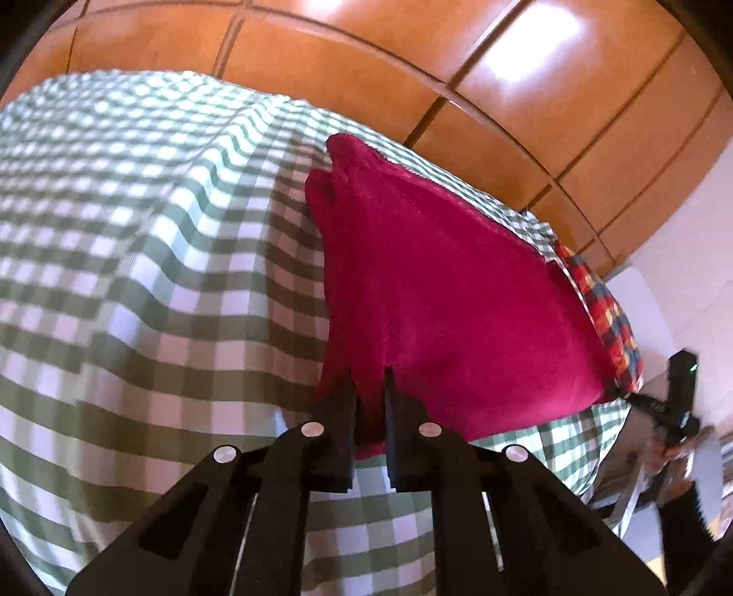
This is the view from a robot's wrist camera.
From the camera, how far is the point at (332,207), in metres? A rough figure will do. approx. 0.20 metres
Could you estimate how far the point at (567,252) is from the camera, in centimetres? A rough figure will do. approx. 60 centimetres
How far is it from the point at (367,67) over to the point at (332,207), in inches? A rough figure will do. approx. 15 inches
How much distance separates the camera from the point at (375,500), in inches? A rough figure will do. approx. 5 inches
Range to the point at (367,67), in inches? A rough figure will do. approx. 14 inches
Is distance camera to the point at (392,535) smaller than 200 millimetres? yes
